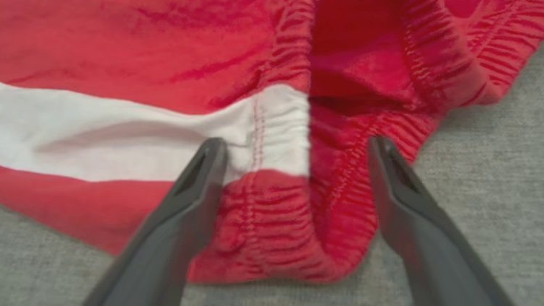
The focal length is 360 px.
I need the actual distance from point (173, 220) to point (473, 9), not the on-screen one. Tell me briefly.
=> approx 13.1 centimeters
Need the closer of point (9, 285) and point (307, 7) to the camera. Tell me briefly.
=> Point (307, 7), by the look of it.
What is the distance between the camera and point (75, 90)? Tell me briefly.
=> I'd say 14.2 centimeters.
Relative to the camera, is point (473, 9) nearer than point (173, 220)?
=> No
